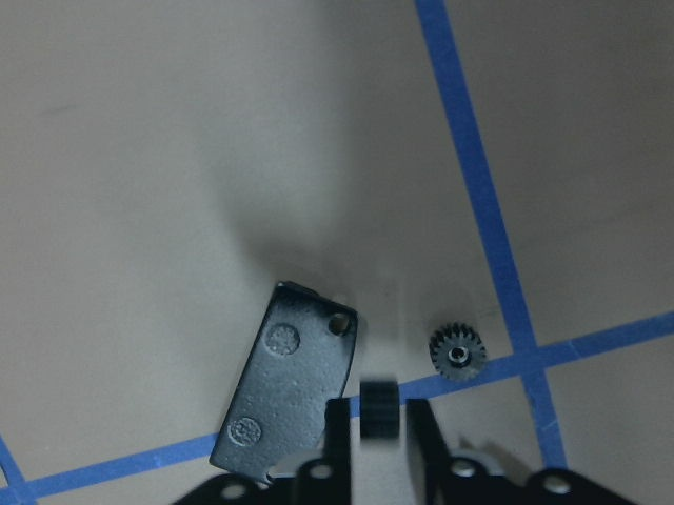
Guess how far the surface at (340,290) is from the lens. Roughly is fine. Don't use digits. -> eight inches
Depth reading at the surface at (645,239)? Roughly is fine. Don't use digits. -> eight inches
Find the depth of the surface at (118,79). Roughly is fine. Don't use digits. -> seven inches
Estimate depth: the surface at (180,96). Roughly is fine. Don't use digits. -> seven inches
